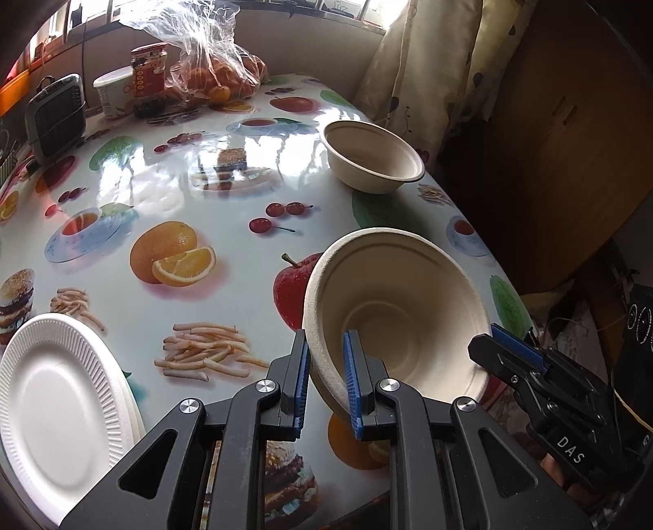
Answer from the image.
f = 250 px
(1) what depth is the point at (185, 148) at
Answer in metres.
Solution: around 0.256 metres
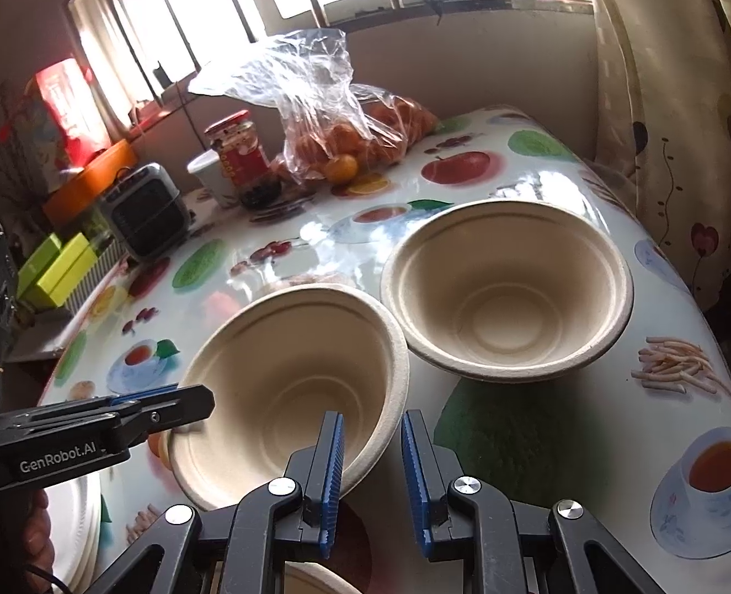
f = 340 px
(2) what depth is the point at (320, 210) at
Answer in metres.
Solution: around 0.378 metres
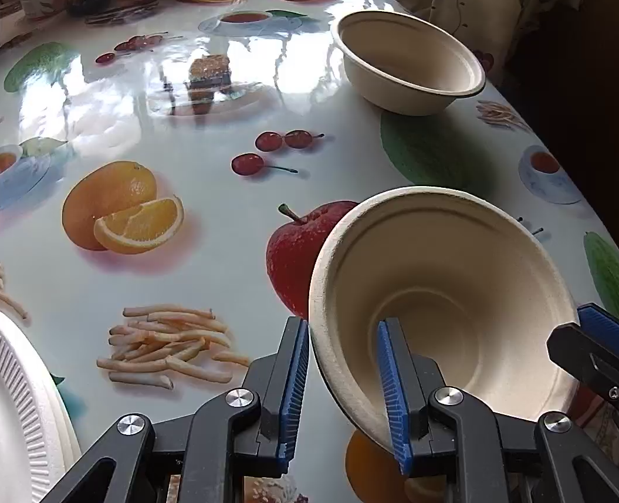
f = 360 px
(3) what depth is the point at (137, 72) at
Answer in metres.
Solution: around 0.255 metres
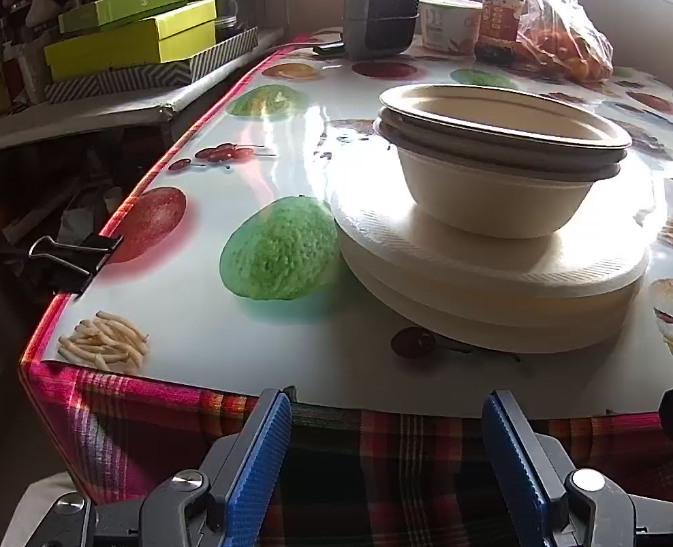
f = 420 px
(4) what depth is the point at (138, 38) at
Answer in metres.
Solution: around 0.465 metres
